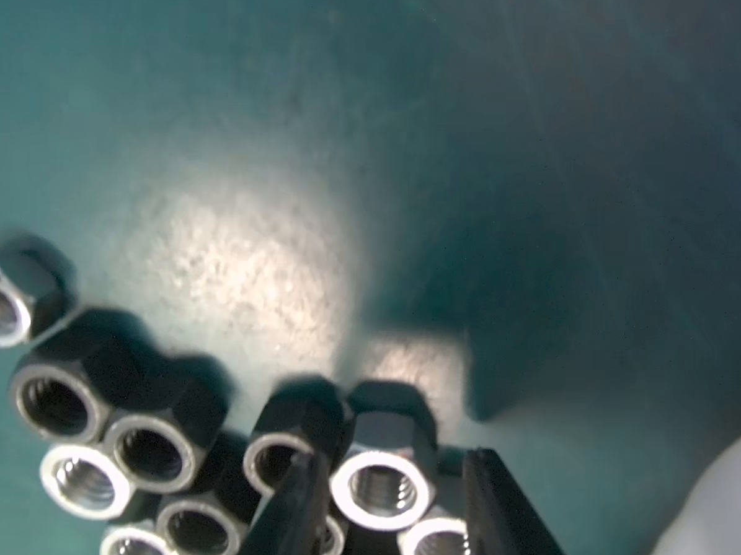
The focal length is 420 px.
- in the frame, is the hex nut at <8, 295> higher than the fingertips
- Yes.
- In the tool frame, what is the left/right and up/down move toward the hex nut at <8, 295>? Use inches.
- Move 3.4 inches left and 1.5 inches up.
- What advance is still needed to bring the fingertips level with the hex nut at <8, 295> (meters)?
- 0.019 meters from the fingertips.
